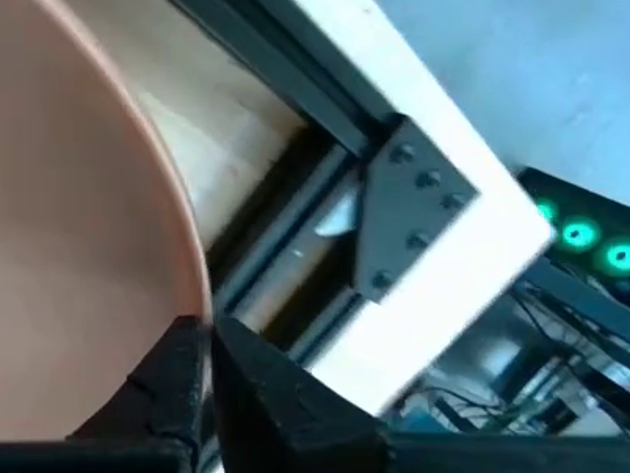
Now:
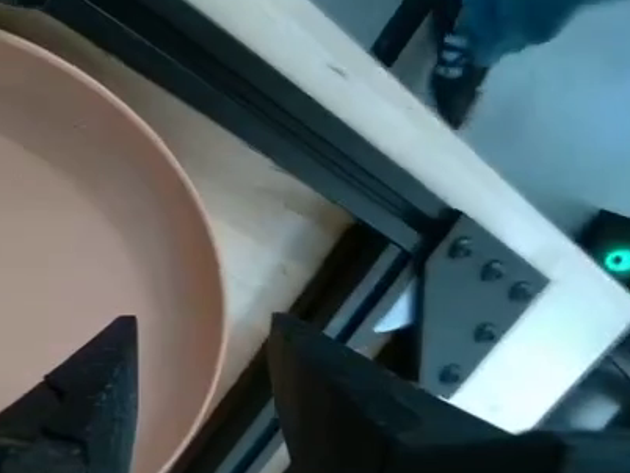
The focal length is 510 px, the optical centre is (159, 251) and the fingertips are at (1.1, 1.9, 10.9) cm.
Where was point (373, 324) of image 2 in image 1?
[316, 226]
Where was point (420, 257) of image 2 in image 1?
[364, 161]
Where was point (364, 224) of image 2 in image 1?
[314, 123]
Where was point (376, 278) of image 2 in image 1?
[321, 179]
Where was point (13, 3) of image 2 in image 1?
out of view
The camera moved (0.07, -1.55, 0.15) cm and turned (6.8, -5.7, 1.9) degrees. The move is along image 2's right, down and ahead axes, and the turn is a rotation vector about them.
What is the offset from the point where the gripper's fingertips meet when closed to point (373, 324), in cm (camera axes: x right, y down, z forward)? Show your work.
Same point in image 1: (316, 226)
Lens distortion: small
With the camera's turn undone = (316, 226) rotated by (-6.8, 5.7, -1.9) degrees = (374, 281)
Disparity in y = 281 - 324 = -43 px
Pixels from centre = 281 - 251 = 30 px
Depth = (focal length × move down - pixels from centre × move ahead) / disparity = (510 × (-1.55) - 30 × 0.15) / (-43) = (-790.5 - 4.5) / (-43) = -795 / (-43) = 18.5 cm
Right of the camera = (x - centre x) × depth / focal length = (373 - 159) × 18.5 / 510 = 7.8 cm
Down from the camera = (y - centre y) × depth / focal length = (324 - 251) × 18.5 / 510 = 2.6 cm
From the fingertips = (right, down, depth) - fingertips = (7.8, 2.6, 18.5) - (1.1, 1.9, 10.9) = (6.7, 0.7, 7.6) cm
Is that point where the fingertips would close? no
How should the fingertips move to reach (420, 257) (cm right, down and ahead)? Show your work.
Same point in image 1: (364, 161)
Lens distortion: small
With the camera's turn undone = (364, 161) rotated by (-6.8, 5.7, -1.9) degrees = (420, 212)
Disparity in y = 212 - 257 = -45 px
Pixels from centre = 212 - 251 = -39 px
Depth = (focal length × move down - pixels from centre × move ahead) / disparity = (510 × (-1.55) - (-39) × 0.15) / (-45) = (-790.5 - (-5.85)) / (-45) = -784.65 / (-45) = 17.4 cm
Right of the camera = (x - centre x) × depth / focal length = (420 - 159) × 17.4 / 510 = 8.9 cm
Down from the camera = (y - centre y) × depth / focal length = (257 - 251) × 17.4 / 510 = 0.2 cm
From the fingertips = (right, down, depth) - fingertips = (8.9, 0.2, 17.4) - (1.1, 1.9, 10.9) = (7.8, -1.7, 6.5) cm
Is that point where the fingertips would close? no
